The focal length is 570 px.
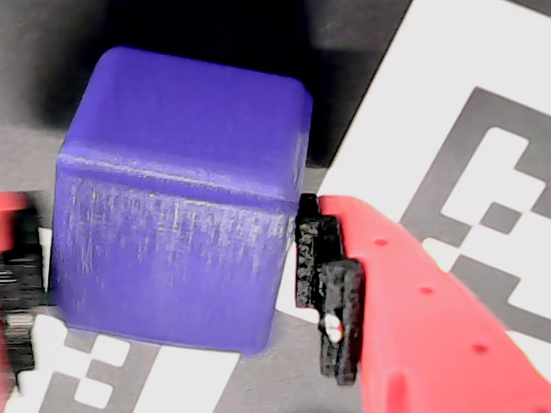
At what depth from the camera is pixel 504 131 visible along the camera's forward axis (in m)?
0.064

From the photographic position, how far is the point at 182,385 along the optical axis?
0.279 feet

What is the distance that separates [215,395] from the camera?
85 millimetres

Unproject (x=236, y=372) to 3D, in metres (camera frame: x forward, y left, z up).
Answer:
(0.083, 0.009, -0.025)

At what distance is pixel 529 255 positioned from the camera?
0.071m

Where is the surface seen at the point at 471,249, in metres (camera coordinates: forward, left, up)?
(0.071, -0.022, -0.006)

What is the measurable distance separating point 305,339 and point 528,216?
0.034 metres

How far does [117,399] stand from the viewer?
88 mm

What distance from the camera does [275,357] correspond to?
0.265 ft

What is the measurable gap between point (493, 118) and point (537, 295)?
0.026 m

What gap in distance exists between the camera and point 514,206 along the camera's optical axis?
68 millimetres

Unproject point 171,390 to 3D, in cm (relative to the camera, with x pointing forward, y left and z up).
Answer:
(8.6, 1.9, -2.9)

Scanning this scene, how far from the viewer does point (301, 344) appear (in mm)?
80

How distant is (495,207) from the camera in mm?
68

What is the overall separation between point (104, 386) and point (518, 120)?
0.072 m
